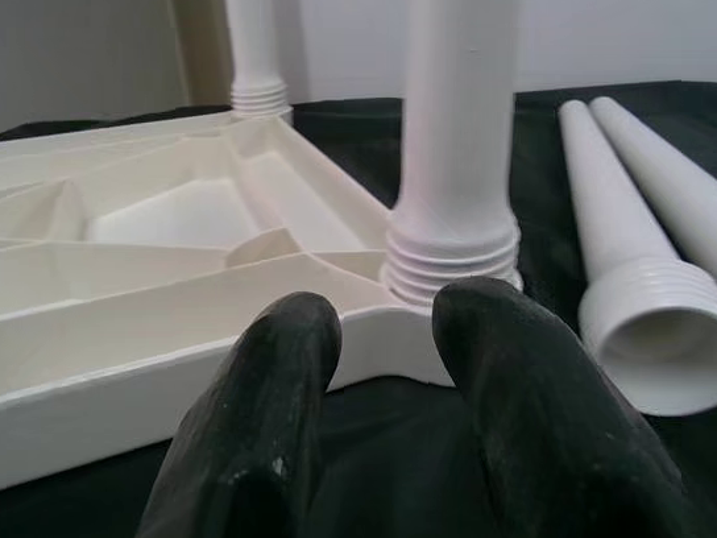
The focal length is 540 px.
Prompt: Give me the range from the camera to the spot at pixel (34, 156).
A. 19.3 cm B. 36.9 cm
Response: B.

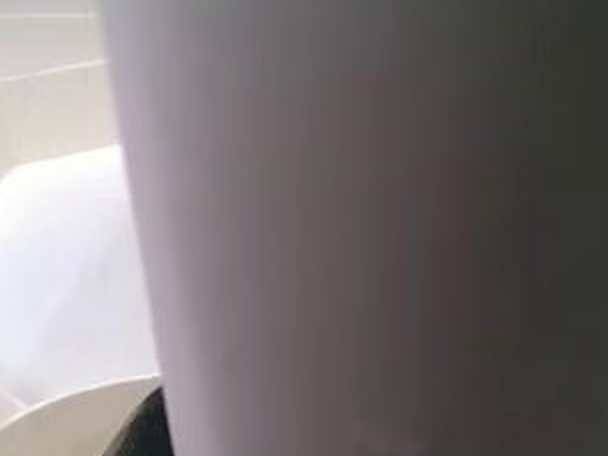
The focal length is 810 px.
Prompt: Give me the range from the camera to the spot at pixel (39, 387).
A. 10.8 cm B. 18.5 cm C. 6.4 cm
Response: B.

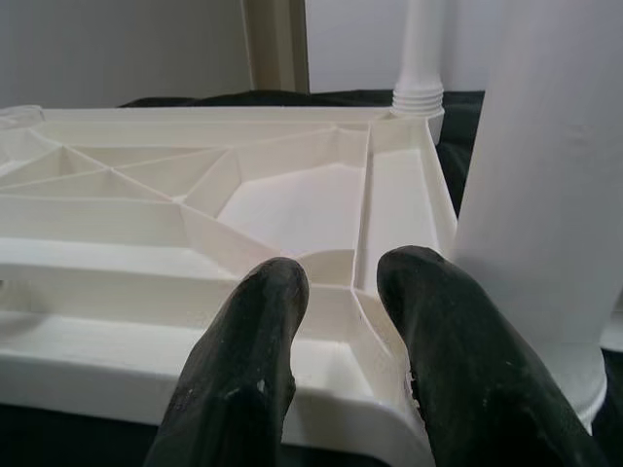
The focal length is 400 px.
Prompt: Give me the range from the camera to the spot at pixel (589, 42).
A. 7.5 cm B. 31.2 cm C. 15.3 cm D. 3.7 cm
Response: A.

